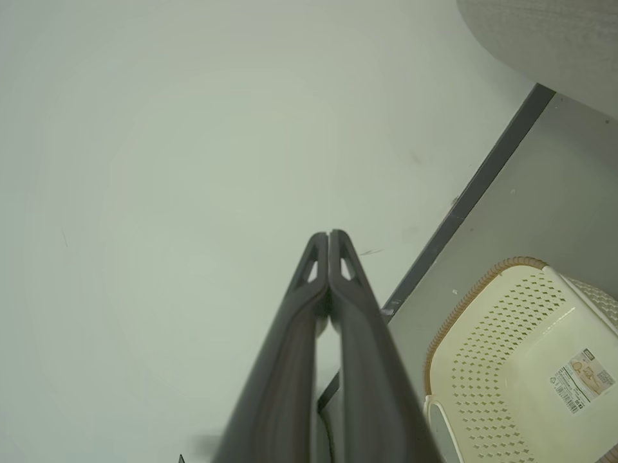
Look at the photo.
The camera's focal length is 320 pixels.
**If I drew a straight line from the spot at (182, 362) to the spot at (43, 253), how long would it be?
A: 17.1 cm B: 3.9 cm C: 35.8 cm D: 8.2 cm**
C

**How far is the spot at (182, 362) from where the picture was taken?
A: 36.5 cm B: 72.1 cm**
B

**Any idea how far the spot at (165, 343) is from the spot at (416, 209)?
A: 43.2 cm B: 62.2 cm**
B

